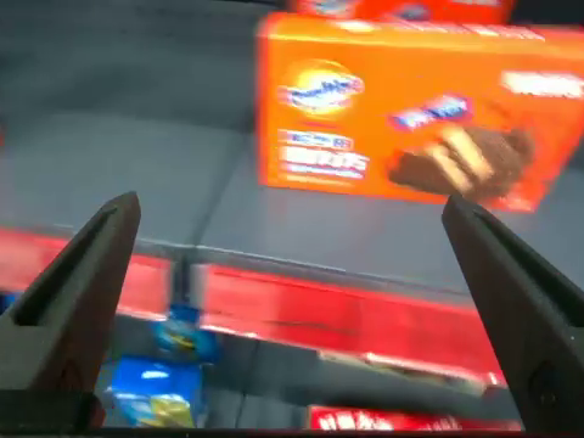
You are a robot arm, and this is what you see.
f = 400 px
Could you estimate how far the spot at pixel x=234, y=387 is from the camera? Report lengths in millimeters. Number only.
590
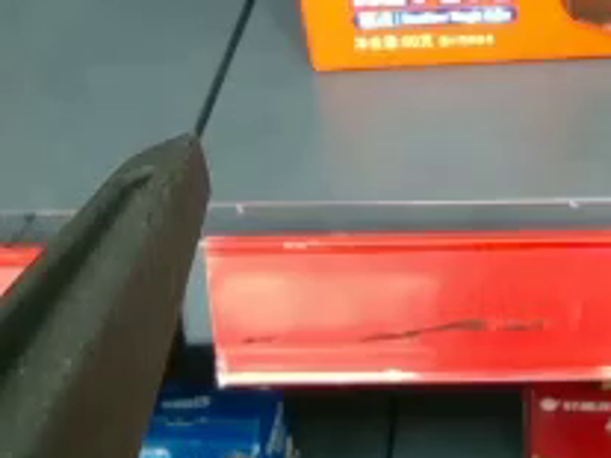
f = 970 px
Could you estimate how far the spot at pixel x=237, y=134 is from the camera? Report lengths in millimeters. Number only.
293
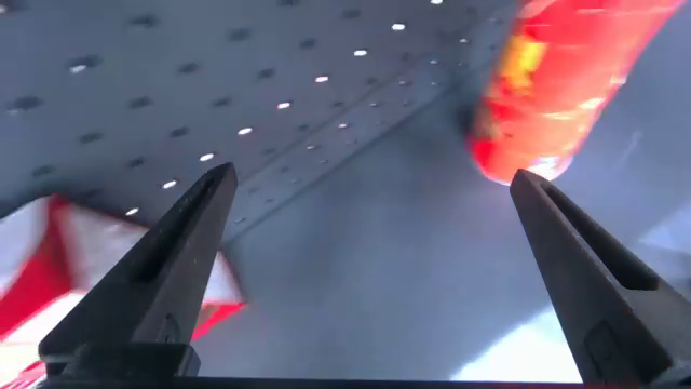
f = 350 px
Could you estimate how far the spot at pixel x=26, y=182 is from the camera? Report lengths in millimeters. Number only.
148
